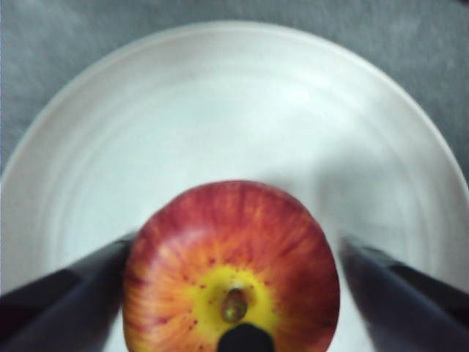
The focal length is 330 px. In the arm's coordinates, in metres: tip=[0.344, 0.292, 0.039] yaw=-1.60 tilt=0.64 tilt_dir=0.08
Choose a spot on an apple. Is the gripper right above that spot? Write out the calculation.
Apple: pixel (233, 254)
Where the gripper would land: (240, 238)
Offset right in the picture: about 0.001 m
Offset up in the picture: about -0.007 m
Picture right, in the arm's axes = (cos(yaw), sin(yaw)) = (cos(-1.60), sin(-1.60)) = (-0.029, -1.000)
Picture up, in the arm's axes = (-sin(yaw), cos(yaw)) = (1.000, -0.029)
Move = offset right * picture right + offset up * picture up = 0.001 * (-0.029, -1.000) + (-0.007) * (1.000, -0.029) = (-0.007, -0.001) m
Goal = tip + move = (0.344, 0.292) + (-0.007, -0.001) = (0.337, 0.291) m
Distance to move = sqrt((-0.007)^2 + (-0.001)^2) = 0.007 m
Lined up (within 0.02 m)? 0.007 < 0.02, so yes
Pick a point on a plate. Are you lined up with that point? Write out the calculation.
Plate: pixel (196, 104)
Where the gripper would land: (240, 238)
Offset right in the picture: about -0.026 m
Offset up in the picture: about 0.071 m
Picture right, in the arm's axes = (cos(yaw), sin(yaw)) = (cos(-1.60), sin(-1.60)) = (-0.029, -1.000)
Picture up, in the arm's axes = (-sin(yaw), cos(yaw)) = (1.000, -0.029)
Move = offset right * picture right + offset up * picture up = -0.026 * (-0.029, -1.000) + 0.071 * (1.000, -0.029) = (0.072, 0.024) m
Goal = tip + move = (0.344, 0.292) + (0.072, 0.024) = (0.416, 0.316) m
Distance to move = sqrt(0.072^2 + 0.024^2) = 0.076 m
Lined up (within 0.02 m)? 0.076 >= 0.02, so no
